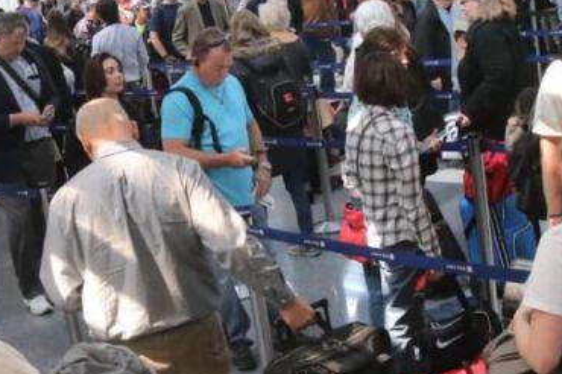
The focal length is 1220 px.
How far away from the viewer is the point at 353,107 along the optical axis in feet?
19.1

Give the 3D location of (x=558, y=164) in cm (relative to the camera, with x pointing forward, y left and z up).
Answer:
(490, -111, 9)

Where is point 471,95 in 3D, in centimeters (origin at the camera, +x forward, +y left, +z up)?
(681, -106, 51)

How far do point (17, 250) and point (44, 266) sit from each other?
11.0 feet

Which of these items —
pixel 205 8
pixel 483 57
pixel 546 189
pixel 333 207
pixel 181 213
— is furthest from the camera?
pixel 205 8

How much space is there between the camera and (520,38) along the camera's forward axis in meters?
7.01

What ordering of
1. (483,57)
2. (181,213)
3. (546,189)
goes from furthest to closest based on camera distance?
(483,57)
(546,189)
(181,213)

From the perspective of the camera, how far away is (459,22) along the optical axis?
877cm

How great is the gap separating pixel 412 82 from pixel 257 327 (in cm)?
129

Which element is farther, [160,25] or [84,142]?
[160,25]

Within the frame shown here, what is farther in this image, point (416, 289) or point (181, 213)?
point (416, 289)

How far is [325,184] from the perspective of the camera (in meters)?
8.55

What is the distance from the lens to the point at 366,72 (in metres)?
5.28

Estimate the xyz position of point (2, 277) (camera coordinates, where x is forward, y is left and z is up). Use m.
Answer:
(8.75, 2.02, -0.65)

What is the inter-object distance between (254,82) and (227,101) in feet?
5.23

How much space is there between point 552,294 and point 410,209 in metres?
2.48

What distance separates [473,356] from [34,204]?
3.20 metres

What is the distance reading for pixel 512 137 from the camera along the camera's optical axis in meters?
5.76

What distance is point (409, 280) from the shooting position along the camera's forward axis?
5398mm

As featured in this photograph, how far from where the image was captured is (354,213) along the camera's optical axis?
6.25 meters

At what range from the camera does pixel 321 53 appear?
572 inches

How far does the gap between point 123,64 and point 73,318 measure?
5.69 meters

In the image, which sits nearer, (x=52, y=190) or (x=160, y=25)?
(x=52, y=190)
